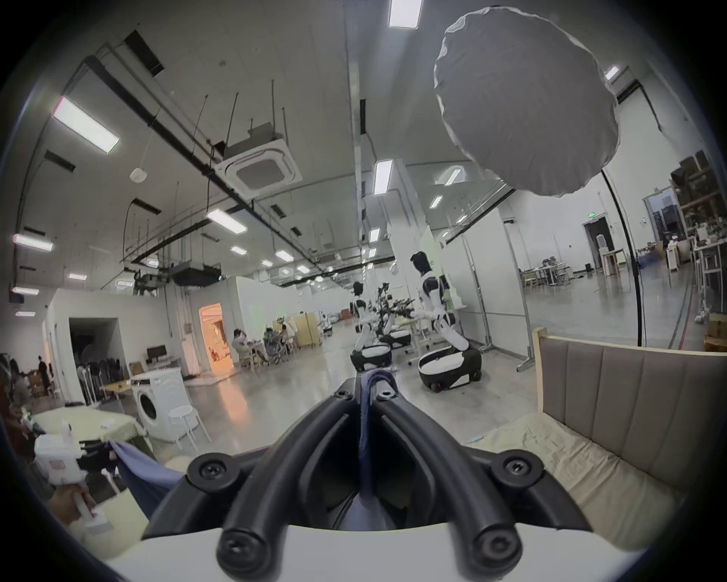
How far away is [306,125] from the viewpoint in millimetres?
3892

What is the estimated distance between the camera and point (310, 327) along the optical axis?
7279 mm

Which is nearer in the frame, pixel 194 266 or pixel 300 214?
pixel 194 266

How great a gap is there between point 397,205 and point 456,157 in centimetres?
302.5

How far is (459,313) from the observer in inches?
151.18

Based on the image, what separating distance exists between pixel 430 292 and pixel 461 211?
799.8 cm

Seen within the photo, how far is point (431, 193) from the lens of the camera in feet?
24.06

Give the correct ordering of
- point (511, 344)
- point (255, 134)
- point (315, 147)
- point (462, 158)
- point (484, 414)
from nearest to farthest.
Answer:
1. point (484, 414)
2. point (511, 344)
3. point (255, 134)
4. point (315, 147)
5. point (462, 158)

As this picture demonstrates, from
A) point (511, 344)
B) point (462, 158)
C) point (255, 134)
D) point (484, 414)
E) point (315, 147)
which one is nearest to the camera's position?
point (484, 414)

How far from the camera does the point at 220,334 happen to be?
21.283 feet

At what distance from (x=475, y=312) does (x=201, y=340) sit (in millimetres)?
8150

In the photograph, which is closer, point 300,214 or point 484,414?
point 484,414

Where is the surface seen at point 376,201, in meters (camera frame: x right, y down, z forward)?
(0.460, -3.060, 6.968)

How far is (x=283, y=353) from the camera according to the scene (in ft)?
21.77

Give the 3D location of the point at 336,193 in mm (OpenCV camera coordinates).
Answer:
(-911, -3380, 6938)

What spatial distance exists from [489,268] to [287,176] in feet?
10.45

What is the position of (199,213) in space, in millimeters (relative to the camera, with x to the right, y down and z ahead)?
(-5222, -2464, 5292)

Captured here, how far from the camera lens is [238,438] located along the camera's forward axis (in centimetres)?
180.4

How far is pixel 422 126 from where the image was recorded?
4.50 m

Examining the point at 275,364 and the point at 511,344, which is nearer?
the point at 511,344

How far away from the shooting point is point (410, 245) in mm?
6051

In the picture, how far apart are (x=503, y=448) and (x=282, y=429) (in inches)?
89.61

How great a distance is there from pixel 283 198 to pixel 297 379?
18.662ft
